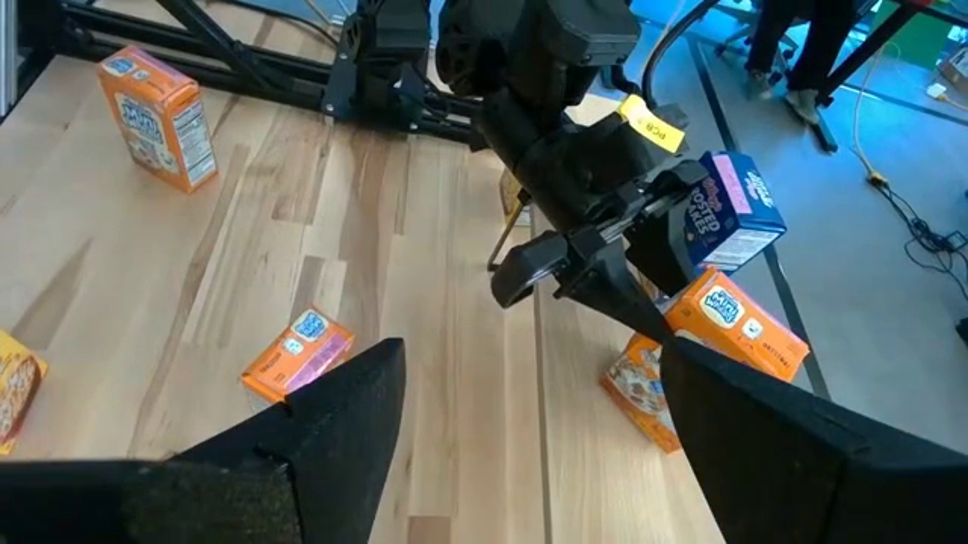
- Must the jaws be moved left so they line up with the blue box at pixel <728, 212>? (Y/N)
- N
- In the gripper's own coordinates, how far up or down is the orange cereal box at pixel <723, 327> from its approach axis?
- down by 0.070 m
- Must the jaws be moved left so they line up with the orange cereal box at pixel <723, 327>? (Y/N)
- N
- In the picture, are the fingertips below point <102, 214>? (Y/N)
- Y
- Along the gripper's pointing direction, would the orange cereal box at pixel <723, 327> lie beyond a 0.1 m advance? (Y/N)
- Y
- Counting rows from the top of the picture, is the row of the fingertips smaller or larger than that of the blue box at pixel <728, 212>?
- larger
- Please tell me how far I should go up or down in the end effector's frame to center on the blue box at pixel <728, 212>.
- down by 0.026 m
